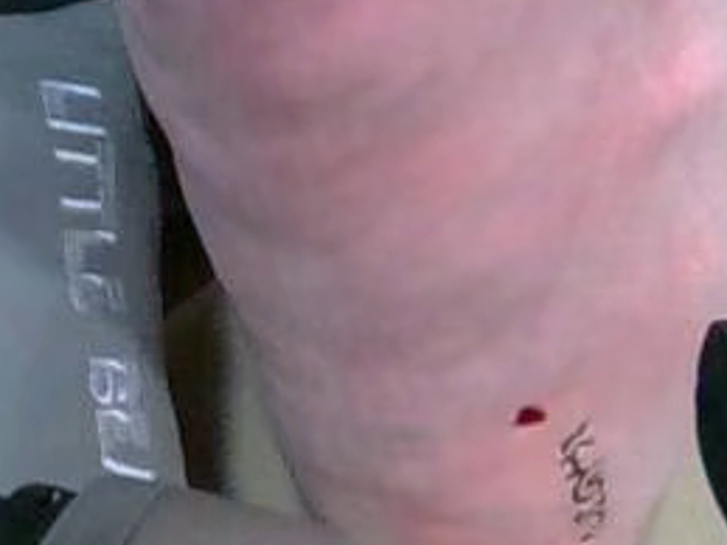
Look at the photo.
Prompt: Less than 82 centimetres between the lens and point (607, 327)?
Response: yes

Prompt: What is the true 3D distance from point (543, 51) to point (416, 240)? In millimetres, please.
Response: 55 millimetres

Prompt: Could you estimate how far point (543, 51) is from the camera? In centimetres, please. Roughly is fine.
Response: 27 centimetres

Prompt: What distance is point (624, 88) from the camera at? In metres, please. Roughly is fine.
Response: 0.30 metres

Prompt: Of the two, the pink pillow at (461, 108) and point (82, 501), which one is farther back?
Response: the pink pillow at (461, 108)

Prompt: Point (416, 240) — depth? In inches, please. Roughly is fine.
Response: 11 inches

